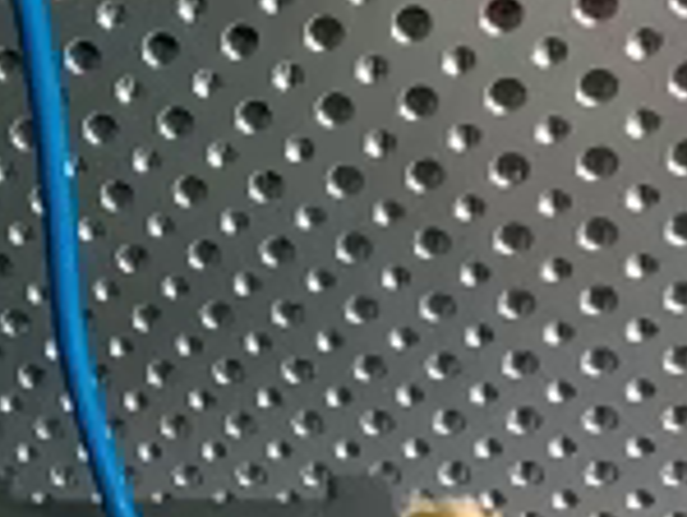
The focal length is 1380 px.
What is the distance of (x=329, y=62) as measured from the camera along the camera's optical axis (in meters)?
0.336

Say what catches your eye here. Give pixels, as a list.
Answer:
- blue cable (43,150)

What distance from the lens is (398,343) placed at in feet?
1.259

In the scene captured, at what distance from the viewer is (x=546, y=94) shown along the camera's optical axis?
13.25 inches

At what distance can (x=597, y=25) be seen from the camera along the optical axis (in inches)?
12.85

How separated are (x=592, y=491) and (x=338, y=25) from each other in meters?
0.158

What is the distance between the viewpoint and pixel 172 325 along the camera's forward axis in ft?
1.266

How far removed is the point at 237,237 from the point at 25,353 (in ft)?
0.257

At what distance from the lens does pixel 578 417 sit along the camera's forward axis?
391mm

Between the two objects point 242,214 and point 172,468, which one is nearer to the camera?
point 242,214

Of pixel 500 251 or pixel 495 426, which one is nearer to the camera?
pixel 500 251

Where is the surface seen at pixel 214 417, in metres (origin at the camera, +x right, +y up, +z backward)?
(-0.037, -0.047, -0.404)

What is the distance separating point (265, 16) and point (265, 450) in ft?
0.453

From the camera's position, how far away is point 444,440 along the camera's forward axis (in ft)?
1.314

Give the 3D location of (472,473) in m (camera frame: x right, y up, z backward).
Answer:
(0.037, -0.062, -0.407)

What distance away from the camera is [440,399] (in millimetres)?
392

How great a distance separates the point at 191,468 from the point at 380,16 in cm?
16.2

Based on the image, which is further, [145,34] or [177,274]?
[177,274]
